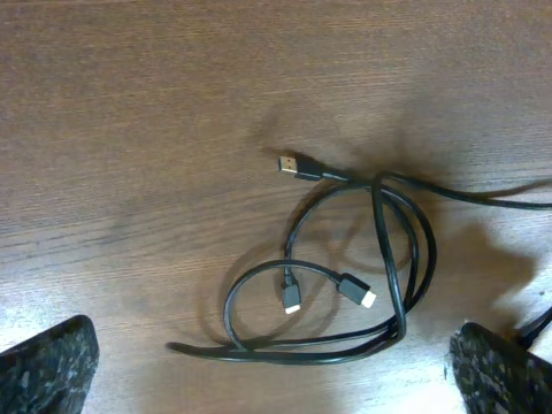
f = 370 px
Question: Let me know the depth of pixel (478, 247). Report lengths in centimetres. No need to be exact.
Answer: About 32cm

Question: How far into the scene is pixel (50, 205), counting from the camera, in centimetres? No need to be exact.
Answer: About 26cm

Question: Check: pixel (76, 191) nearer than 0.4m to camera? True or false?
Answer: True

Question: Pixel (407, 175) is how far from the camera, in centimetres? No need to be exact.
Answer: About 29cm

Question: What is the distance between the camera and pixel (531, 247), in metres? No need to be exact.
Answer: About 0.32m

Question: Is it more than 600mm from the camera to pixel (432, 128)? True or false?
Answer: False

